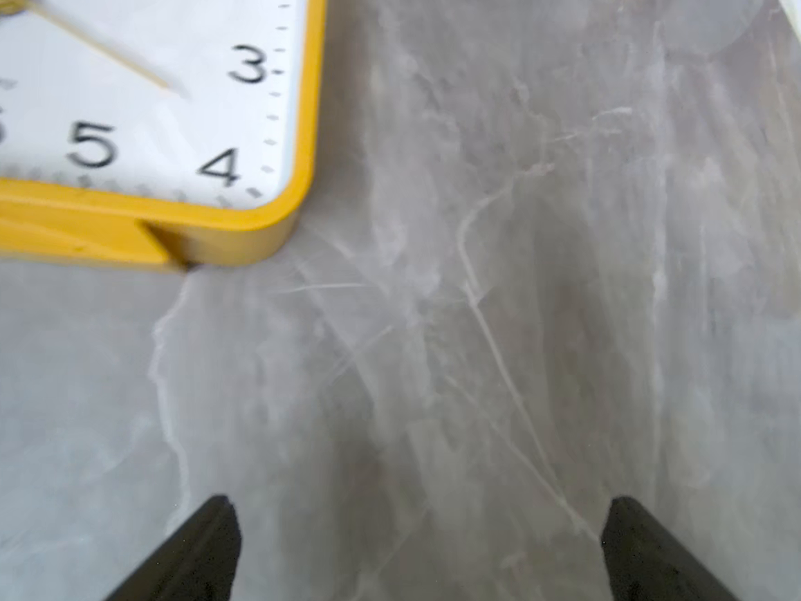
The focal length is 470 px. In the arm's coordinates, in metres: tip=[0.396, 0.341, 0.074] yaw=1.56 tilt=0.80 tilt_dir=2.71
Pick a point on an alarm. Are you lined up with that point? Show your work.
Alarm: pixel (41, 38)
Going straight down, the gripper lands at: (347, 472)
Gap right in the image ≈ -0.089 m
Gap up in the image ≈ 0.099 m
Image right, in the arm's axes = (cos(yaw), sin(yaw)) = (cos(1.56), sin(1.56)) = (0.011, 1.000)
Image up, in the arm's axes = (-sin(yaw), cos(yaw)) = (-1.000, 0.011)
Move = gap right × image right + gap up × image up = -0.089 × (0.011, 1.000) + 0.099 × (-1.000, 0.011) = (-0.100, -0.088) m
Goal = tip + move = (0.396, 0.341) + (-0.100, -0.088) = (0.296, 0.253) m
Distance to move = √((-0.100)² + (-0.088)²) = 0.133 m
Lined up (within 0.02 m)? 0.133 ≥ 0.02, so no
